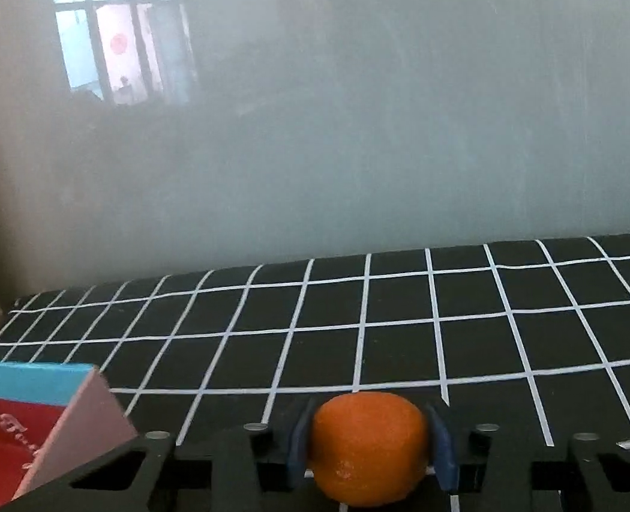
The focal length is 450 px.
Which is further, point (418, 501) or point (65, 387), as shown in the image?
point (65, 387)

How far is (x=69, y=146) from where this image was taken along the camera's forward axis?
344mm

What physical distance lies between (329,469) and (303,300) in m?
0.165

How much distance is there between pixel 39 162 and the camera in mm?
356

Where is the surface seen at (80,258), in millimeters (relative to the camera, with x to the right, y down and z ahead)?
(-226, -3, 390)

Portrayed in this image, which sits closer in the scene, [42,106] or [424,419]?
[424,419]

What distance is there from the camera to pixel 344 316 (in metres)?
0.249

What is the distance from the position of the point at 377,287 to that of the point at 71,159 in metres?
0.288

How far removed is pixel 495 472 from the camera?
7.4 centimetres

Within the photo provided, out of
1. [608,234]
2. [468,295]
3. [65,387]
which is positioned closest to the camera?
[65,387]

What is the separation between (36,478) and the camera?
107 millimetres

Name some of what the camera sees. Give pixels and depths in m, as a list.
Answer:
- orange tangerine (369, 447): 0.110 m

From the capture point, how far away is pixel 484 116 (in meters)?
0.278

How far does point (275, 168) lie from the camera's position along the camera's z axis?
1.054 ft

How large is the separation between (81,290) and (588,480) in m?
0.410

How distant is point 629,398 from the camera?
0.484 ft

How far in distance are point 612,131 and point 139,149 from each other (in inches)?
14.00

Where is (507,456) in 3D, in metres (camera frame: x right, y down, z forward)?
(0.039, 0.041, 0.079)
